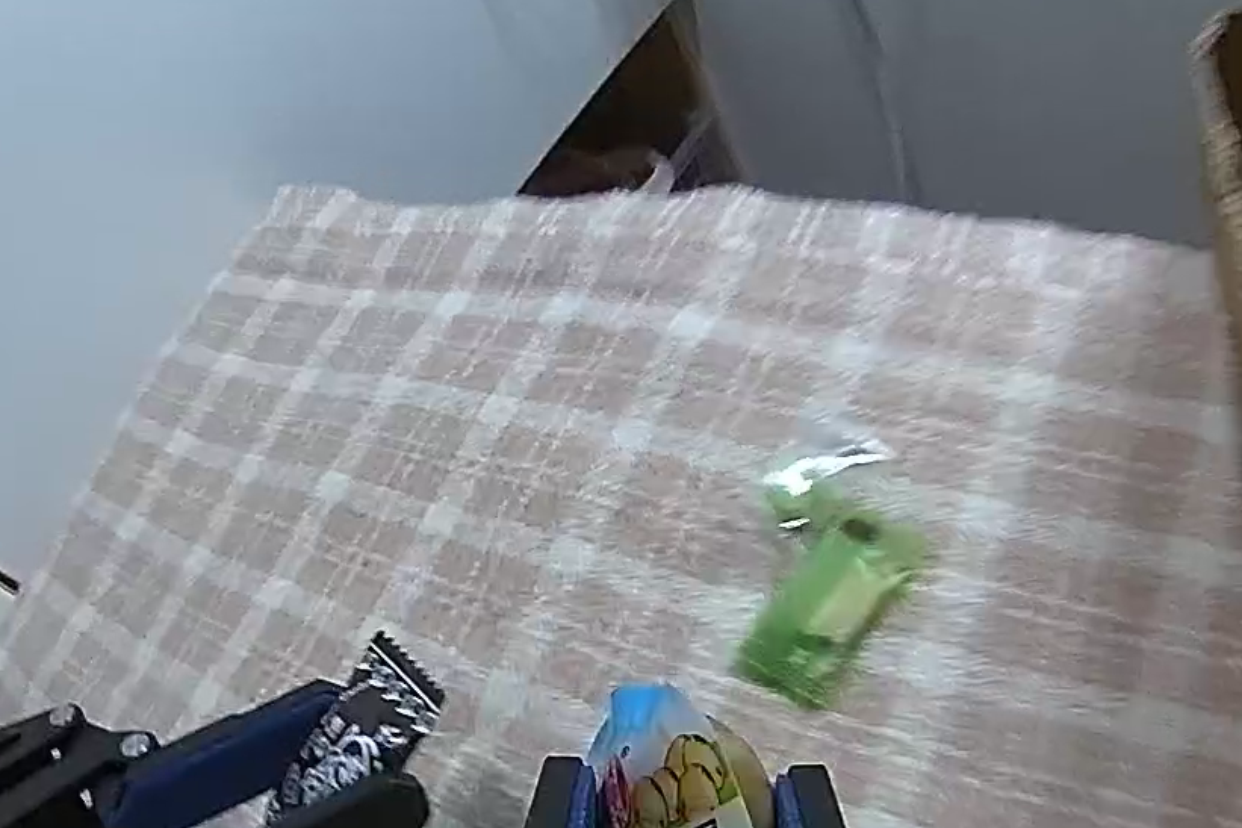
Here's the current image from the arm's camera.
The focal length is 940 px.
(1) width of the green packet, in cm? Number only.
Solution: 2.2
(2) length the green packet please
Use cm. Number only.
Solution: 4.5
